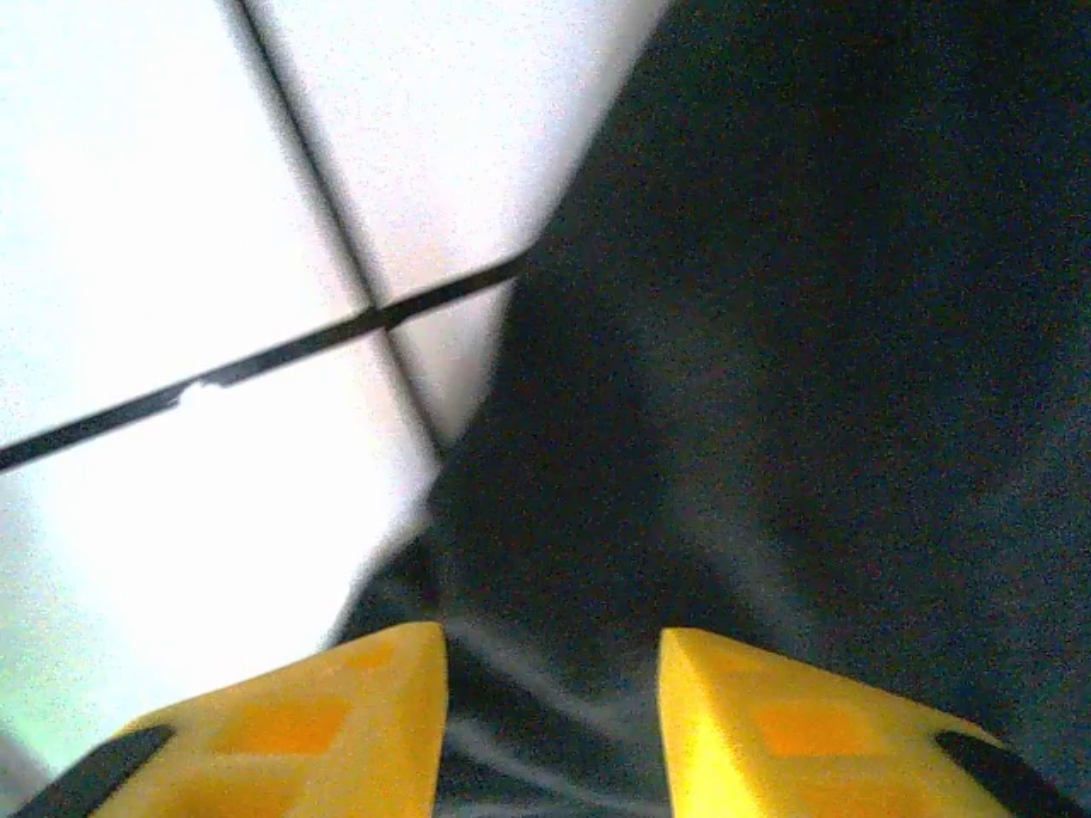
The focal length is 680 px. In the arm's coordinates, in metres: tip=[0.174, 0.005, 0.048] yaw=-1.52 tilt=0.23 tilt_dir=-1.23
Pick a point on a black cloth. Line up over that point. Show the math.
Black cloth: pixel (781, 421)
Going straight down, the gripper lands at: (509, 525)
Error right in the image ≈ 0.052 m
Error up in the image ≈ 0.017 m
Image right, in the arm's axes = (cos(yaw), sin(yaw)) = (cos(-1.52), sin(-1.52)) = (0.051, -0.999)
Image up, in the arm's axes = (-sin(yaw), cos(yaw)) = (0.999, 0.051)
Move = error right * image right + error up * image up = 0.052 * (0.051, -0.999) + 0.017 * (0.999, 0.051) = (0.020, -0.051) m
New position = tip + move = (0.174, 0.005) + (0.020, -0.051) = (0.194, -0.046) m
Length of the move = sqrt(0.020^2 + (-0.051)^2) = 0.055 m
Lined up already (within 0.02 m)? 0.055 >= 0.02, so no
